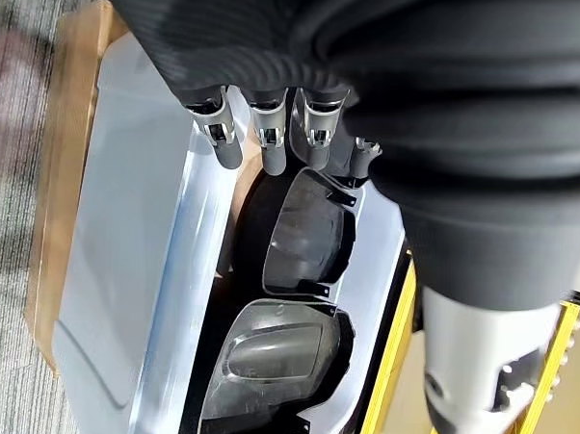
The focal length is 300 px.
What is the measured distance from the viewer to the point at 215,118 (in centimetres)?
12.5

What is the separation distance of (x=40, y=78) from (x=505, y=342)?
0.674 meters

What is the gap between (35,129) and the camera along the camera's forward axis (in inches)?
19.92

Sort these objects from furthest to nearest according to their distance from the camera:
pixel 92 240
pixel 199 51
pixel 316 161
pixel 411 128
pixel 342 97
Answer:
pixel 92 240 > pixel 316 161 > pixel 342 97 > pixel 199 51 > pixel 411 128

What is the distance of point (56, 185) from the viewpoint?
17.82 inches

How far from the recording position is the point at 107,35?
37.6 cm

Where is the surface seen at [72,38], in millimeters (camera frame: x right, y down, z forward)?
(-303, -248, 430)

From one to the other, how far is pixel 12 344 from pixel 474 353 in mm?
774

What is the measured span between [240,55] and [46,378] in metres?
0.812

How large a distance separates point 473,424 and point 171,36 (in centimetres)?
11.4

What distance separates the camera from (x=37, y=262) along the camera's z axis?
0.507 meters

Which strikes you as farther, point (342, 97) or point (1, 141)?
point (1, 141)

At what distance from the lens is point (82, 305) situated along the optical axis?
1.160 ft

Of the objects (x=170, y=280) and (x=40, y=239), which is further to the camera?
(x=40, y=239)

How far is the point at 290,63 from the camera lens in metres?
0.075

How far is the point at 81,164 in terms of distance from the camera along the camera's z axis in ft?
1.285

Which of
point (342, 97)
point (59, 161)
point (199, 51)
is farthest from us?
point (59, 161)

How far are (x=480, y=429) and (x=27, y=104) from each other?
26.49 inches

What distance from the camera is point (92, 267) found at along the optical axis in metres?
0.342

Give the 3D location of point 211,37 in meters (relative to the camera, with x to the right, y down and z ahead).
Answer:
(-0.018, -0.041, 0.071)

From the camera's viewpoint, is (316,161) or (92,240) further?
(92,240)

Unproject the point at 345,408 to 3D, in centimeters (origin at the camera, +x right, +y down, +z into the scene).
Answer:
(8.5, 29.5, 45.3)

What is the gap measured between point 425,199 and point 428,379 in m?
0.048
